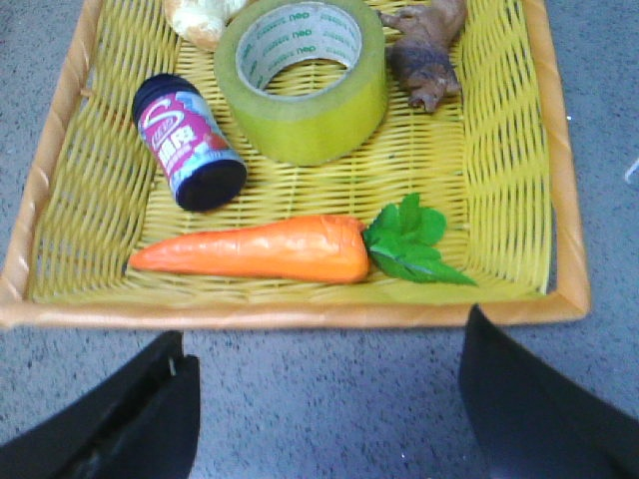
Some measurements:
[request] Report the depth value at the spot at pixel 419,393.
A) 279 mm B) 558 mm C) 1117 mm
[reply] A
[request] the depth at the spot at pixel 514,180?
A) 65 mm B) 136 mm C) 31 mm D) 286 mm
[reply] D
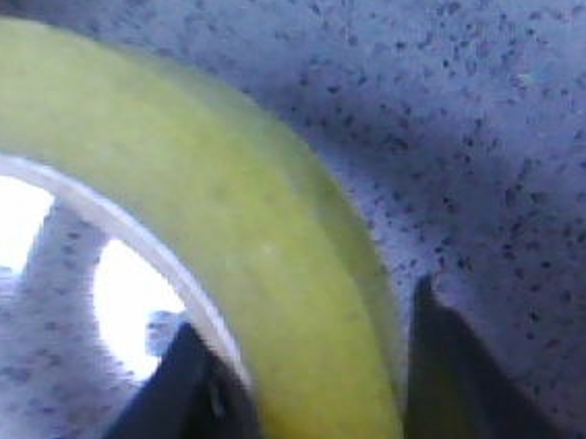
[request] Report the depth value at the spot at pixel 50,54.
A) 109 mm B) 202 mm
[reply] A
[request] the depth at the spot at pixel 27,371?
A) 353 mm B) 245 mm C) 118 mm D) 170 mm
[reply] B
